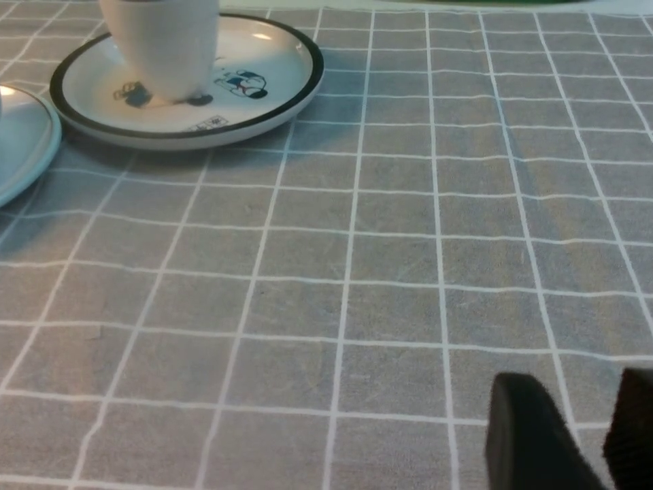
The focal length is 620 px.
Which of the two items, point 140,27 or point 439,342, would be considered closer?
point 439,342

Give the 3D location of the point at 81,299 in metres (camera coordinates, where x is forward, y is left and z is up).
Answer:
(0.308, 0.119, -0.027)

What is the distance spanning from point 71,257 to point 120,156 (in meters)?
0.09

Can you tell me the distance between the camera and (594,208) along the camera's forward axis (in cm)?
34.6

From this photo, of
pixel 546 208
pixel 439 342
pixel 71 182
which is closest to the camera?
pixel 439 342

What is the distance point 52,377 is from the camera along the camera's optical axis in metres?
0.27

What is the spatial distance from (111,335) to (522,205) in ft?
0.75

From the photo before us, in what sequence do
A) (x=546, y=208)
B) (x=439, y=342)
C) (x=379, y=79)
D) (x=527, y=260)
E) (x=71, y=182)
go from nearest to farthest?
1. (x=439, y=342)
2. (x=527, y=260)
3. (x=546, y=208)
4. (x=71, y=182)
5. (x=379, y=79)

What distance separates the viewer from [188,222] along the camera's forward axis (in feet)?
1.15

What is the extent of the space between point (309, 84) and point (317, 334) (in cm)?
20.0

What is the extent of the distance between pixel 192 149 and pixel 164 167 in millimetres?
22

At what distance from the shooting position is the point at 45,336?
291 mm

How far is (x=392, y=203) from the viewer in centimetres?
35.6

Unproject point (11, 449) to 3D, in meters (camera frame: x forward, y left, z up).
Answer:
(0.248, 0.124, -0.081)

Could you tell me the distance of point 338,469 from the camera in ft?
0.77

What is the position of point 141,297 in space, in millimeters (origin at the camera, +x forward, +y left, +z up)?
(307, 91, -26)

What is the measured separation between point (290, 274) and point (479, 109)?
0.670 ft

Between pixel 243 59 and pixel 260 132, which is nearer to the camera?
pixel 260 132

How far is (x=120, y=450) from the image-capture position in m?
0.25

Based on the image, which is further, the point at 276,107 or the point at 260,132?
the point at 276,107

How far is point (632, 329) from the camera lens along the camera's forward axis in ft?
0.92

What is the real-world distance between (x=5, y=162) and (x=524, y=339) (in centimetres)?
30.9

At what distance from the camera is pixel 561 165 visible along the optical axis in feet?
1.24
